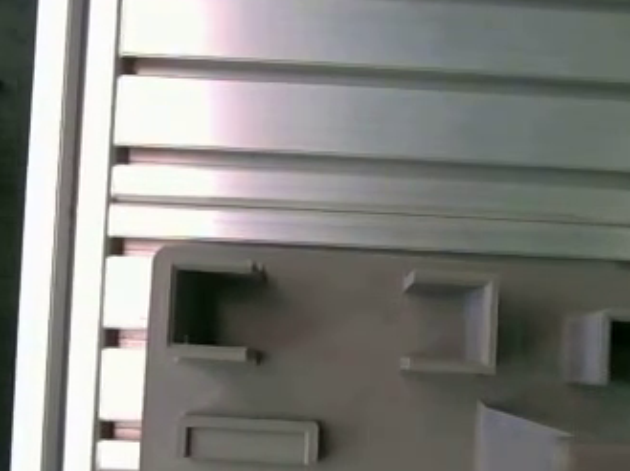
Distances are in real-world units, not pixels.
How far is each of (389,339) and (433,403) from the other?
33 millimetres

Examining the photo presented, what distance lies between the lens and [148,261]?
0.34 m

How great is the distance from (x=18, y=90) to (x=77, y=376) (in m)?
1.04

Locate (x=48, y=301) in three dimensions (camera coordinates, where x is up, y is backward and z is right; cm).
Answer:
(-2.9, -33.4, -11.5)

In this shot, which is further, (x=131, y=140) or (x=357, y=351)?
(x=131, y=140)

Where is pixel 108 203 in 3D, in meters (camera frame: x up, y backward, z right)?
(0.013, -0.343, -0.091)

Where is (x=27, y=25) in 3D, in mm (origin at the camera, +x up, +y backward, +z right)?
(330, -1275, -456)

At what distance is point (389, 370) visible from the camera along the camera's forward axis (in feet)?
1.05

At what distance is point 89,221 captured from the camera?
13.40 inches

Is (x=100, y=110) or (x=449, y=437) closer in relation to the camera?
(x=449, y=437)

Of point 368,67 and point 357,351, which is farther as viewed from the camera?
point 368,67

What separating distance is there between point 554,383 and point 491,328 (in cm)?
5.7

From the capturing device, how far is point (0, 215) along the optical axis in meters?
1.23

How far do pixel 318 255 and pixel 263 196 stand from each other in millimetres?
37

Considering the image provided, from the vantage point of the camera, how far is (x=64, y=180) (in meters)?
0.34

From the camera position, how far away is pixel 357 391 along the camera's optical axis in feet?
1.04

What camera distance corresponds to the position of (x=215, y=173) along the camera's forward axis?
0.34 metres

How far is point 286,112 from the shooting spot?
0.34 meters

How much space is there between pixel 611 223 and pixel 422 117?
0.10 meters

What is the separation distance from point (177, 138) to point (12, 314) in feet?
3.18

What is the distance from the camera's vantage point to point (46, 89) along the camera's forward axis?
34.9 cm
